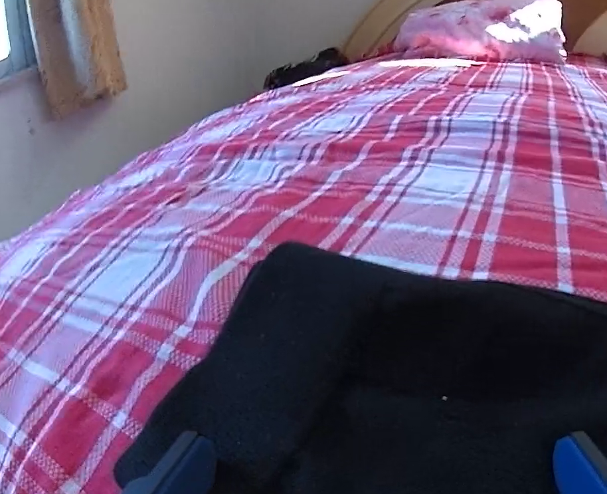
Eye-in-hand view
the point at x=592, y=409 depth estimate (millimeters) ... 92
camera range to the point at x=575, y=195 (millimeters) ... 238
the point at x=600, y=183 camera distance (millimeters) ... 251
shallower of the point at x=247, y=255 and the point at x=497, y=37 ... point at x=247, y=255
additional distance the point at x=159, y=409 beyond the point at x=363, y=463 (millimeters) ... 29
